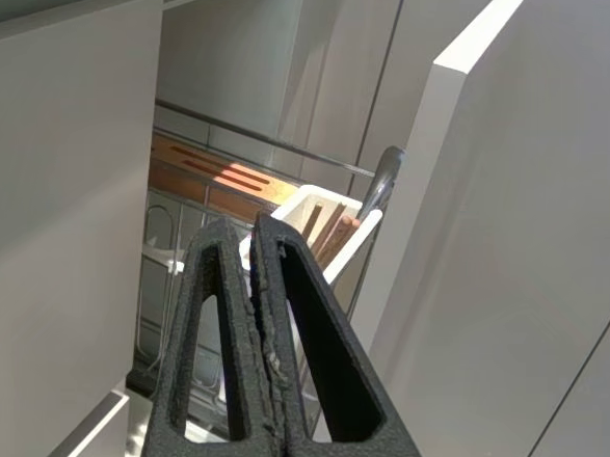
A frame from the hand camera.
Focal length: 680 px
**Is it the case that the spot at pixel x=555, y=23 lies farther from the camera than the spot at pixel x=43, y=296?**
yep

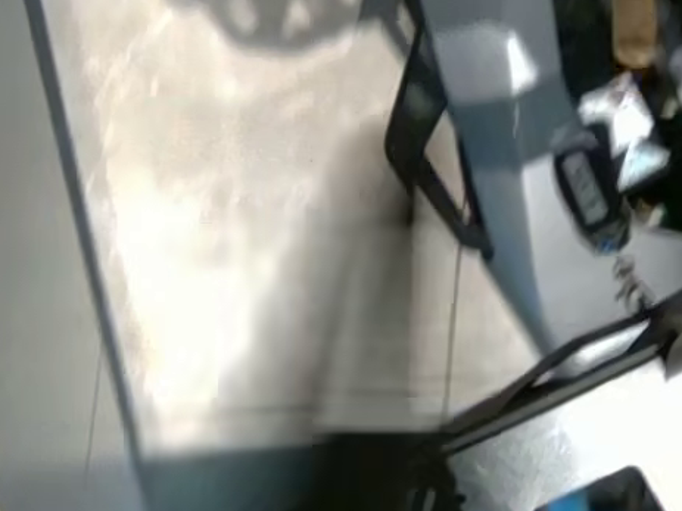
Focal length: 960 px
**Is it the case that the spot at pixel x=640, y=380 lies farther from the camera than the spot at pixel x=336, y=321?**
nope

